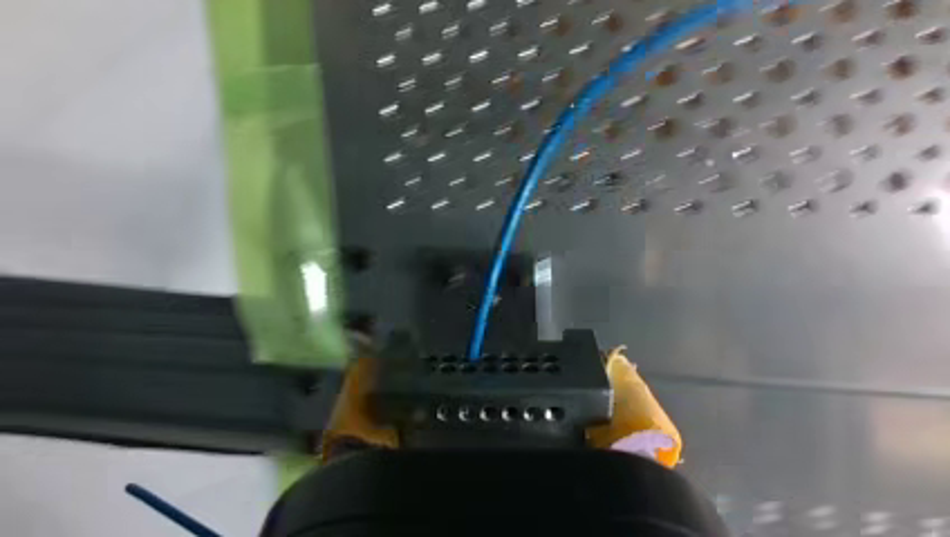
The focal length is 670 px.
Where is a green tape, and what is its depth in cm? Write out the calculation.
Pixel: (278, 224)
Edge pixels: (228, 189), (331, 178)
Span in pixels = √((331 - 228)² + (189 - 178)²) = 104 px
Physical span ≈ 4.9 cm
Distance = focal length × physical span / span in pixels = 670 × 4.9 / 104 = 31.6 cm
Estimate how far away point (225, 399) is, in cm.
34.1
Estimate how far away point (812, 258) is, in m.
0.26
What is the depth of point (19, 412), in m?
0.38
